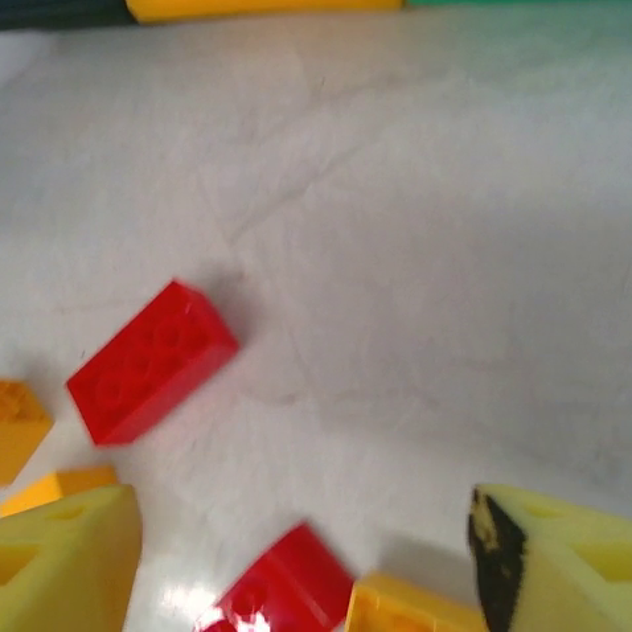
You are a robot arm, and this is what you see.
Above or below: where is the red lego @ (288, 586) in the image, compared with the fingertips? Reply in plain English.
In the image, the red lego @ (288, 586) is below the fingertips.
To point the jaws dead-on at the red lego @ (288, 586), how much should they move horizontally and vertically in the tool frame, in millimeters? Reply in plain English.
To center the red lego @ (288, 586) on the tool axis, the gripper moves 4 millimeters to the left and 77 millimeters down.
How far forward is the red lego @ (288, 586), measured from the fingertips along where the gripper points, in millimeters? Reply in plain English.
In the gripper's forward direction, the gap from the tips to the red lego @ (288, 586) measures 42 millimeters.
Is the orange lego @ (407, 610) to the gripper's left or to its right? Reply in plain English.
Horizontally, the orange lego @ (407, 610) is offset from the gripper to the right.
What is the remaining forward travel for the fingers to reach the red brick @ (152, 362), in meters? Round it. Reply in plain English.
Along the gripper's pointing direction, the red brick @ (152, 362) lies ahead of the fingertips by 0.10 meters.
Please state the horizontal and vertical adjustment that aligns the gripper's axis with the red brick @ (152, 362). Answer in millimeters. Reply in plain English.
To center the red brick @ (152, 362) on the tool axis, the gripper moves 55 millimeters to the left and 29 millimeters down.
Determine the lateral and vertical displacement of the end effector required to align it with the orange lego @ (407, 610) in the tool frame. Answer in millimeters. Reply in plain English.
Aligning the claw with the orange lego @ (407, 610) in the gripper frame takes 30 millimeters to the right and 64 millimeters down.
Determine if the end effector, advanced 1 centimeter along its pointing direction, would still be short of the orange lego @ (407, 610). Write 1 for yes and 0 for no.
1
